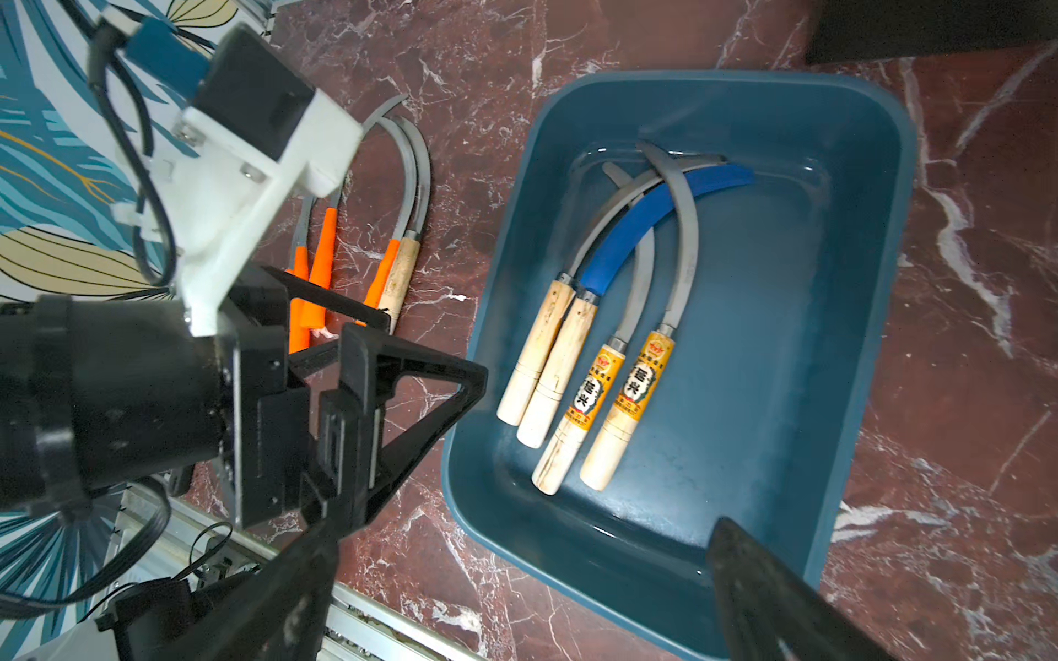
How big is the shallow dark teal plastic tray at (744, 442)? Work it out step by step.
True span: about 35.3 cm
Opposite edges: (607, 616), (743, 72)
Apparent span = sqrt((743 - 607)^2 + (616 - 72)^2) = 561 px
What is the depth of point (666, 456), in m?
0.303
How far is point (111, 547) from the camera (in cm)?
53.8
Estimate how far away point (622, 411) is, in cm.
29.5
